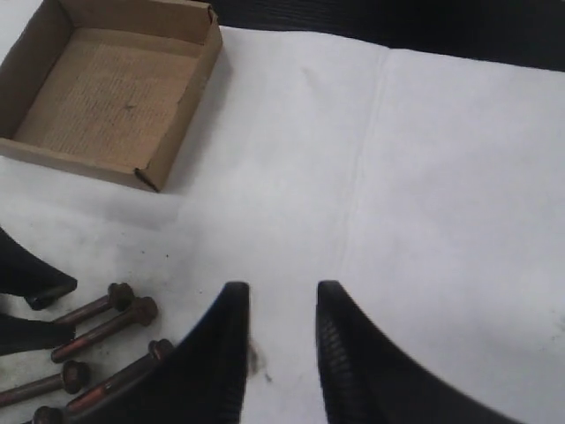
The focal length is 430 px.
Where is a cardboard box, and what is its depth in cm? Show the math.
Position in the image: (181, 116)
Opposite edges: (6, 57), (198, 102)
Apparent span = √((198 - 6)² + (102 - 57)²) = 197 px
Actual span ≈ 16.4 cm
Distance from the camera = focal length × actual span / apparent span = 430 × 16.4 / 197 = 35.8 cm
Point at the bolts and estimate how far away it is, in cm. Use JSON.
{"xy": [98, 311], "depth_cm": 29.5}
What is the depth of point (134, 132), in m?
0.359
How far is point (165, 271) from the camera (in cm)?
31.1
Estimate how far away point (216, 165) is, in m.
0.339
